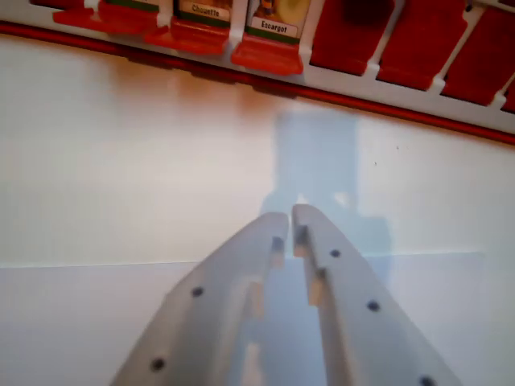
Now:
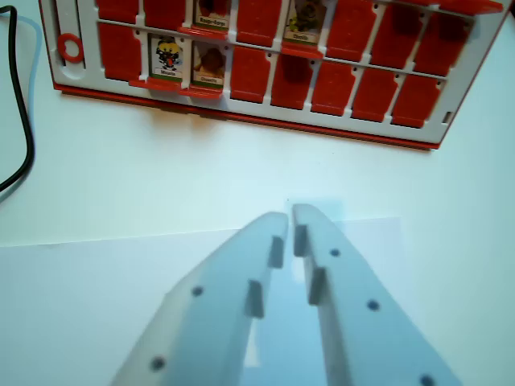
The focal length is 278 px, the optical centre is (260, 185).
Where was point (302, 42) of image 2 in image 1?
out of view
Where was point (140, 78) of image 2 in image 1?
[86, 4]
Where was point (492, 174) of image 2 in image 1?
out of view
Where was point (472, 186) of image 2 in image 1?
out of view
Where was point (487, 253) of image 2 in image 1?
out of view
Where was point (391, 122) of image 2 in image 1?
[502, 107]
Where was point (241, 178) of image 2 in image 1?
[252, 181]
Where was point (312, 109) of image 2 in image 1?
[379, 76]
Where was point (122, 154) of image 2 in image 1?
[68, 134]
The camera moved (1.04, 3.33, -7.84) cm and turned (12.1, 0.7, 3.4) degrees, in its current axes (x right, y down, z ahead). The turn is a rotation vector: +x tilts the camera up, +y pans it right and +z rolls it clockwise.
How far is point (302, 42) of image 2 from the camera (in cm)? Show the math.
Same point in image 1: out of view, so can't triangulate
Depth ≈ 19.1 cm
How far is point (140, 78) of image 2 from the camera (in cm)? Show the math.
Same point in image 1: (86, 4)
Lens distortion: small
With the camera's turn undone = (86, 4) rotated by (-12.1, -0.7, -3.4) degrees = (91, 87)
Parallax in x = 91 - 140 = -49 px
Pixels from centre = 91 - 260 = -169 px
Depth = (focal length × move right - pixels from centre × move ahead) / parallax = (278 × 1.04 - (-169) × (-7.84)) / (-49) = (289.12 - 1324.96) / (-49) = -1035.84 / (-49) = 21.1 cm
